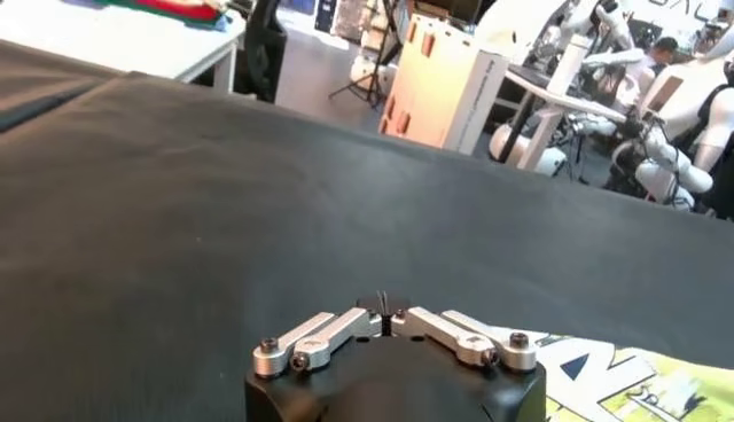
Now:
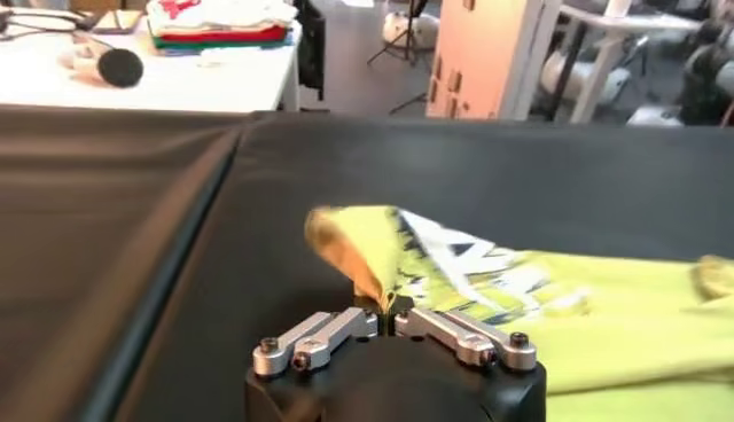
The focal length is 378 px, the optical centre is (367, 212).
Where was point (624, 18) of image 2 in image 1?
[563, 96]
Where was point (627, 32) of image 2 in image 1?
[565, 109]
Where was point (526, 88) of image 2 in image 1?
[468, 138]
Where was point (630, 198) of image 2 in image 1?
[539, 244]
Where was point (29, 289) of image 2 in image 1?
out of view
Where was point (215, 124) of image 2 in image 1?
[66, 70]
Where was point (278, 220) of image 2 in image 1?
[74, 182]
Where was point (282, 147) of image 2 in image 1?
[143, 110]
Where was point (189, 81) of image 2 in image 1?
[70, 27]
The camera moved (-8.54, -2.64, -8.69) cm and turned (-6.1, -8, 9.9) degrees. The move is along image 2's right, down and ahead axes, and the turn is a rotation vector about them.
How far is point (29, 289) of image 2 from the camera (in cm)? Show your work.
Match in image 1: out of view, so can't triangulate
Depth by eye ≈ 29.8 cm
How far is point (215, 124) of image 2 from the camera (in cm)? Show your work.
Match in image 1: (66, 70)
Lens distortion: small
Without the rotation = (66, 70) rotated by (6.1, 8, -9.9) degrees = (114, 86)
Disparity in x = 114 - 215 = -101 px
Pixels from centre = 114 - 367 = -253 px
Depth = (focal length * move right - pixels from centre * move ahead) / disparity = (378 * (-8.54) - (-253) * (-8.69)) / (-101) = (-3228.12 - 2198.57) / (-101) = -5426.69 / (-101) = 53.7 cm
